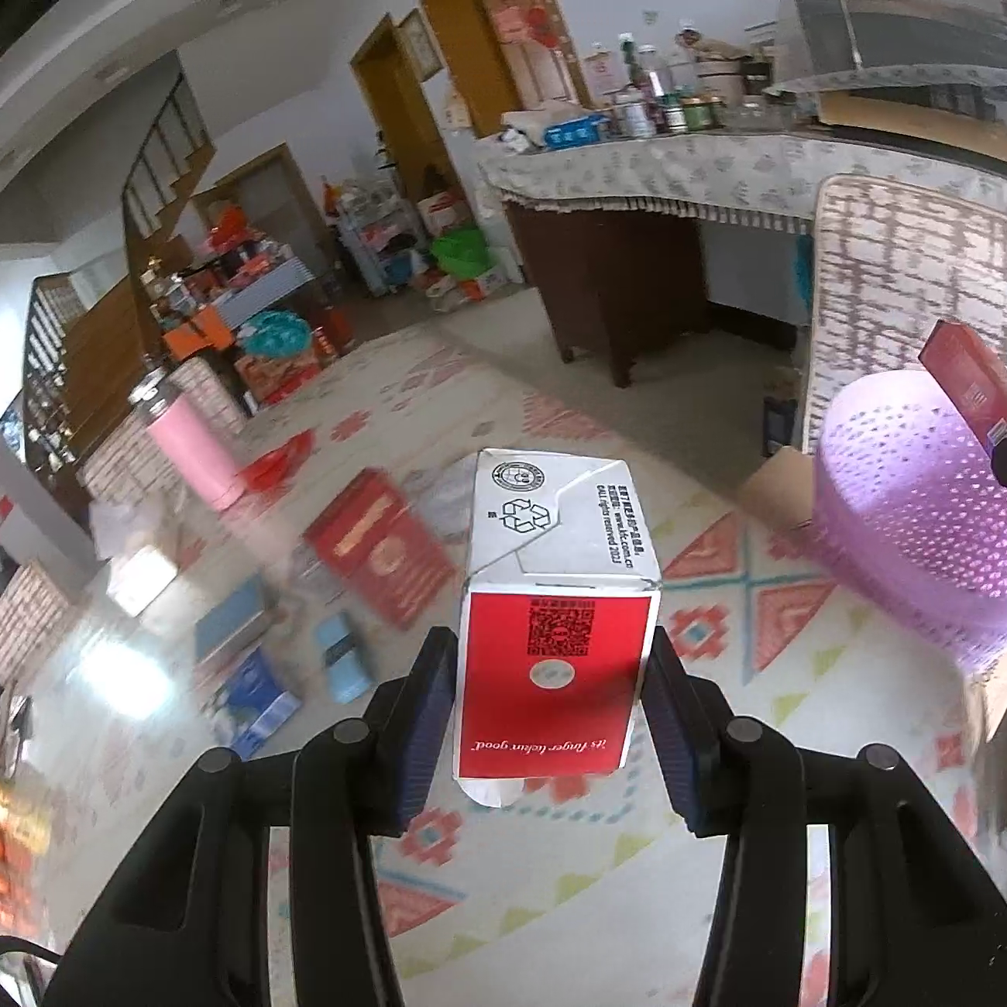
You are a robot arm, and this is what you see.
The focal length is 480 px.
Would panning the wrist camera slightly left bring the pink flask nearer the image centre?
=> yes
Measuring sideways from the pink flask, which edge of the frame, right or left, could a ruler reach only in the longest distance?
=> right
